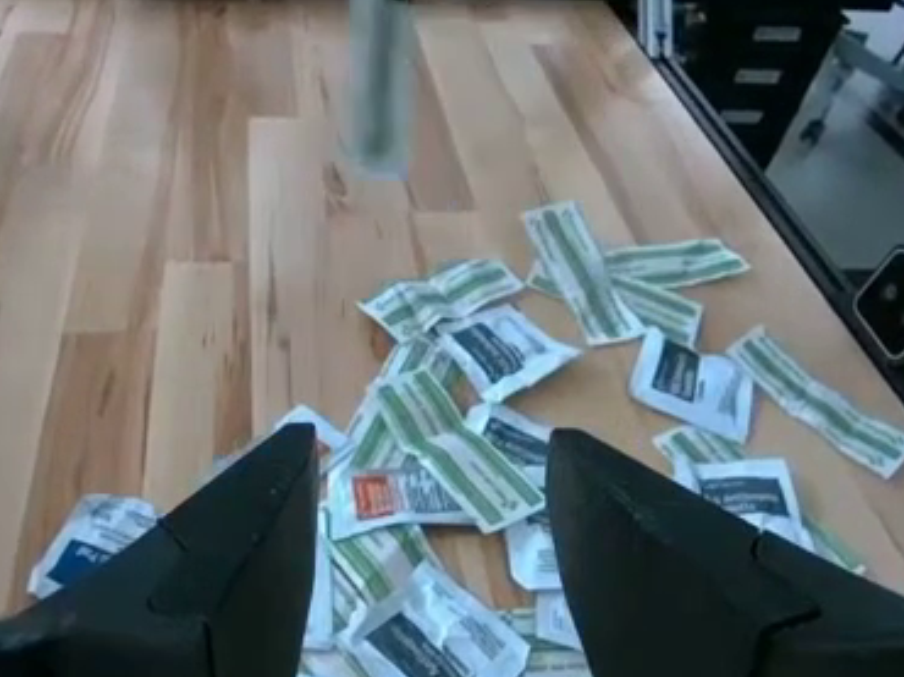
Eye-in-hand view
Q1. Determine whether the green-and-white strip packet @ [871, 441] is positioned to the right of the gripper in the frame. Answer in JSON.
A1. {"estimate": true}

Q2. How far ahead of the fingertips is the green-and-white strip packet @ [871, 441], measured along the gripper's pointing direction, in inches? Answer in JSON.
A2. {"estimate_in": 9.0}

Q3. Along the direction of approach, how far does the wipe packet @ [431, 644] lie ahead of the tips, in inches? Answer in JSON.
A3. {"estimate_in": 5.0}

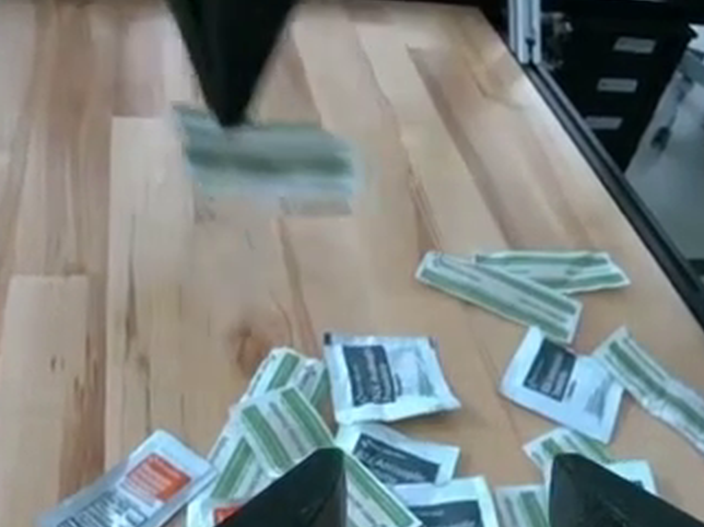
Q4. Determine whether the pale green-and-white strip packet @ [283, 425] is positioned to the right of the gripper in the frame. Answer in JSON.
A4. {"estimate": false}

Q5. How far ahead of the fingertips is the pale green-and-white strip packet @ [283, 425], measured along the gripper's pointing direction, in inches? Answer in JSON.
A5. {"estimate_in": 7.0}

